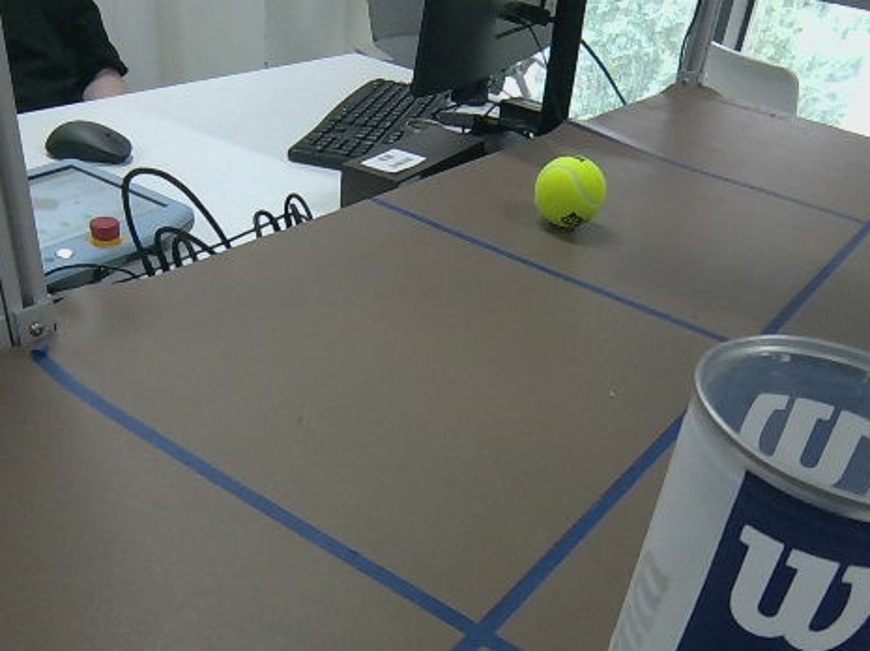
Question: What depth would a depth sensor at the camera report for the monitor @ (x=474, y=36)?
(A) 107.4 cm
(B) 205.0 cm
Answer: A

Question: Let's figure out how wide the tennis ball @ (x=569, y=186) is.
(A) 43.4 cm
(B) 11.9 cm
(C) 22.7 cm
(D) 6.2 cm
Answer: D

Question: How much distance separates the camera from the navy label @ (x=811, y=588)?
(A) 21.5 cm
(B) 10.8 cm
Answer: A

